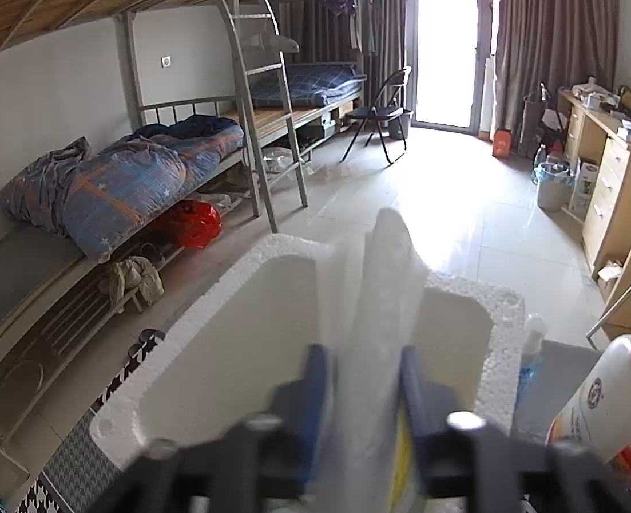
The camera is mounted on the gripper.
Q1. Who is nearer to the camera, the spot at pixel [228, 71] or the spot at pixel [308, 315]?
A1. The spot at pixel [308, 315], by the look of it.

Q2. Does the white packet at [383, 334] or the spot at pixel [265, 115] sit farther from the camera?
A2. The spot at pixel [265, 115] is deeper.

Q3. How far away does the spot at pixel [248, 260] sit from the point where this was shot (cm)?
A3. The camera is 21.6cm from the spot at pixel [248, 260].

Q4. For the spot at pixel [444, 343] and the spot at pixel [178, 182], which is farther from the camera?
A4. My answer is the spot at pixel [178, 182].

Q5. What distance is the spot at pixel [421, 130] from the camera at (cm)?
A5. Estimated at 326.3cm.

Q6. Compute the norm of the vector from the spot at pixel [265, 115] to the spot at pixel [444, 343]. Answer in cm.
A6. Close to 233.5cm.

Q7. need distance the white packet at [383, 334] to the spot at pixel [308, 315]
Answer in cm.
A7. Looks like 12.4cm.

